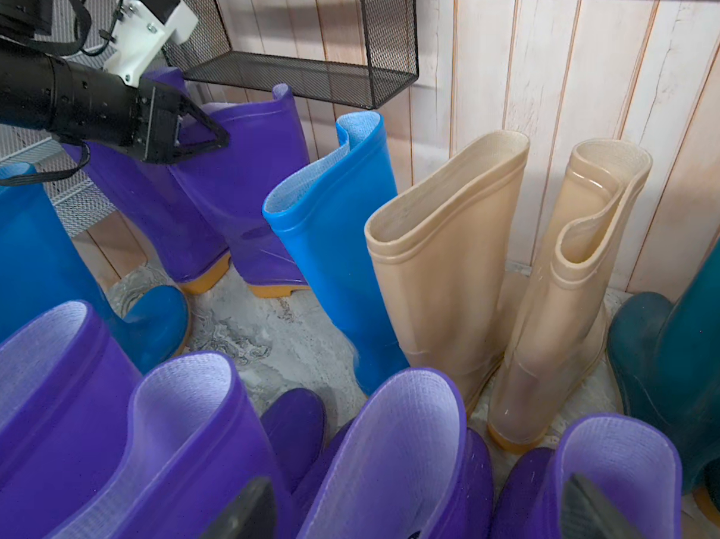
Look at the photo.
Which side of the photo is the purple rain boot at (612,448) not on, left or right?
left
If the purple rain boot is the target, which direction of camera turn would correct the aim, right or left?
right
